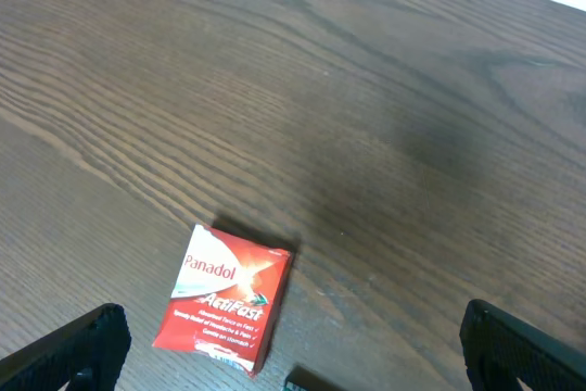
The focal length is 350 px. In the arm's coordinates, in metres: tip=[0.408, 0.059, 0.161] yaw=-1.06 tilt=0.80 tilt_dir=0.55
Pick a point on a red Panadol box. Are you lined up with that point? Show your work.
Red Panadol box: at (221, 313)
Where the gripper would land if lowered vertically: (295, 321)
Offset right in the image ≈ -0.047 m
Offset up in the image ≈ 0.004 m
Image right, in the arm's axes = (cos(yaw), sin(yaw)) = (cos(-1.06), sin(-1.06)) = (0.489, -0.872)
Image up, in the arm's axes = (-sin(yaw), cos(yaw)) = (0.872, 0.489)
Move = offset right · image right + offset up · image up = -0.047 · (0.489, -0.872) + 0.004 · (0.872, 0.489) = (-0.019, 0.043) m
New position = tip + move = (0.408, 0.059) + (-0.019, 0.043) = (0.389, 0.102) m
Length of the move = √((-0.019)² + 0.043²) = 0.047 m
Lined up (within 0.02 m)? 0.047 ≥ 0.02, so no
